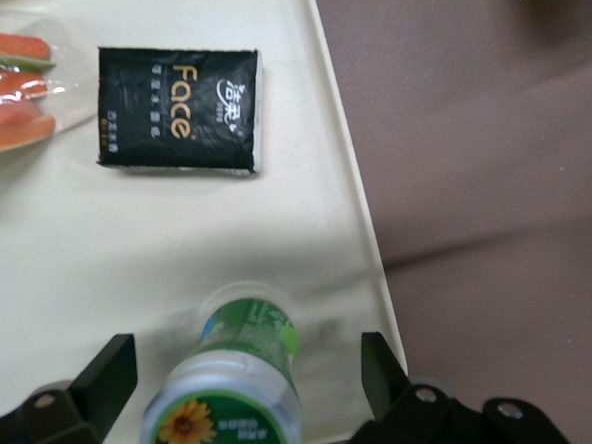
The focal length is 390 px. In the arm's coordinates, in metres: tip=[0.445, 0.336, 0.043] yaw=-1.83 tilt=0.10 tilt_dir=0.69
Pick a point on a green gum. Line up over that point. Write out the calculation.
Green gum: at (231, 384)
Spot straight below the gripper: (252, 337)
Gap right in the picture ≈ -0.002 m
Gap up in the picture ≈ -0.001 m
Picture right, in the arm's axes = (cos(yaw), sin(yaw)) = (cos(-1.83), sin(-1.83)) = (-0.256, -0.967)
Picture up, in the arm's axes = (-sin(yaw), cos(yaw)) = (0.967, -0.256)
Move = gap right * picture right + gap up * picture up = -0.002 * (-0.256, -0.967) + (-0.001) * (0.967, -0.256) = (0.000, 0.002) m
New position = tip + move = (0.445, 0.336) + (0.000, 0.002) = (0.445, 0.338) m
Distance to move = sqrt(0.000^2 + 0.002^2) = 0.002 m
Lined up before moving (within 0.02 m)? 0.002 < 0.02, so yes
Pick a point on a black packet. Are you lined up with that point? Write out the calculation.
Black packet: at (179, 110)
Spot straight below the gripper: (252, 337)
Gap right in the picture ≈ -0.032 m
Gap up in the picture ≈ 0.094 m
Picture right, in the arm's axes = (cos(yaw), sin(yaw)) = (cos(-1.83), sin(-1.83)) = (-0.256, -0.967)
Picture up, in the arm's axes = (-sin(yaw), cos(yaw)) = (0.967, -0.256)
Move = gap right * picture right + gap up * picture up = -0.032 * (-0.256, -0.967) + 0.094 * (0.967, -0.256) = (0.099, 0.007) m
New position = tip + move = (0.445, 0.336) + (0.099, 0.007) = (0.544, 0.343) m
Distance to move = sqrt(0.099^2 + 0.007^2) = 0.099 m
Lined up (within 0.02 m)? 0.099 >= 0.02, so no
